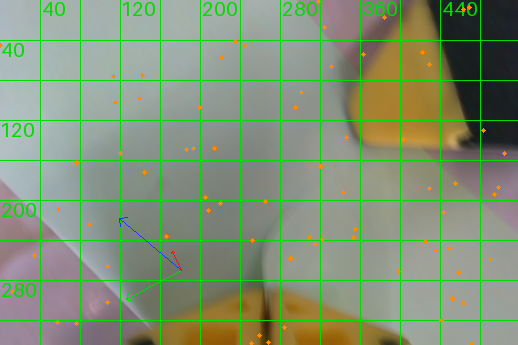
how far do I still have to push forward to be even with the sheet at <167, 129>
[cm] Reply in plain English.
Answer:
Measured along the approach axis, the fingertips are short of the sheet at <167, 129> by 2.1 cm.
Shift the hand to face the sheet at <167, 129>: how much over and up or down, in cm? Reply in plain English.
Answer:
Pointing the fingers straight at the sheet at <167, 129> calls for a shift of 2.8 cm to the left and 4.4 cm up.
